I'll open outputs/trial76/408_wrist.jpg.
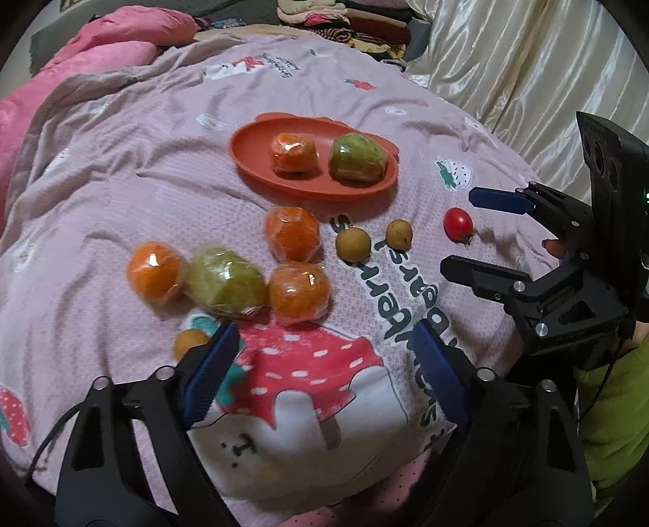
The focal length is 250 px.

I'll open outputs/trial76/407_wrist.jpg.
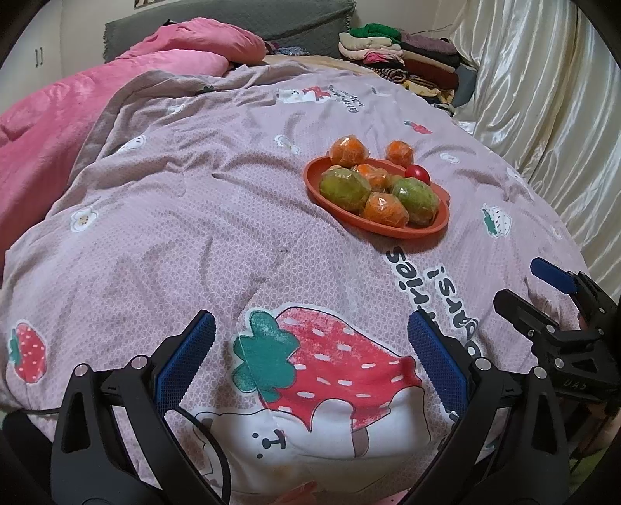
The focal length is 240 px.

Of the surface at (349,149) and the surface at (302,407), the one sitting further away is the surface at (349,149).
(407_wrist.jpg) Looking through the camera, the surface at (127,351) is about 111 mm away.
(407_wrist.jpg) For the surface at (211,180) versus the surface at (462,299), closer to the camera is the surface at (462,299).
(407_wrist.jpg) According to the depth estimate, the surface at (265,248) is 181 mm from the camera.
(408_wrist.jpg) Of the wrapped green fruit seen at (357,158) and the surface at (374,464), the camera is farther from the wrapped green fruit seen at (357,158).
